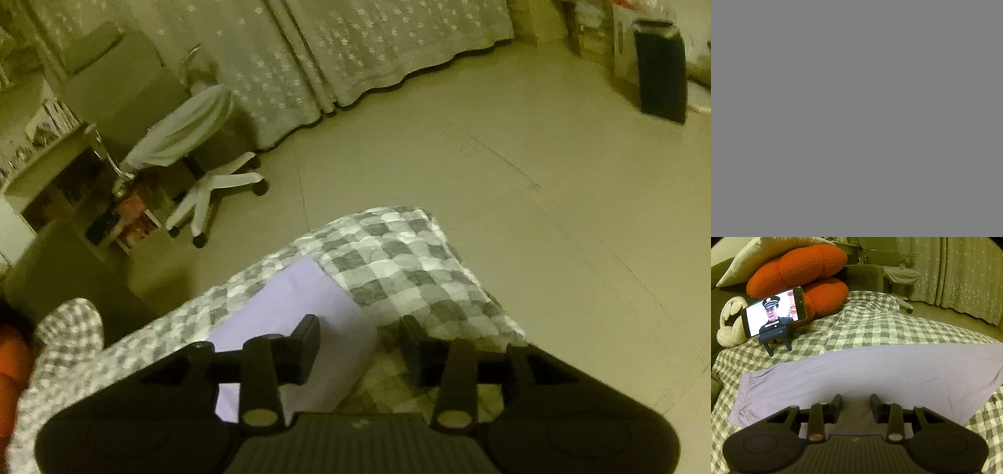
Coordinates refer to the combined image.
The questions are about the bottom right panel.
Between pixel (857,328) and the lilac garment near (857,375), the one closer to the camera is the lilac garment near (857,375).
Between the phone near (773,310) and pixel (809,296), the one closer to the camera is the phone near (773,310).
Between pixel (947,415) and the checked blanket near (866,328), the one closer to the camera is pixel (947,415).
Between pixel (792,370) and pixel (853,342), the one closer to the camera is pixel (792,370).
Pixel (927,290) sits 139.9 centimetres from the camera.
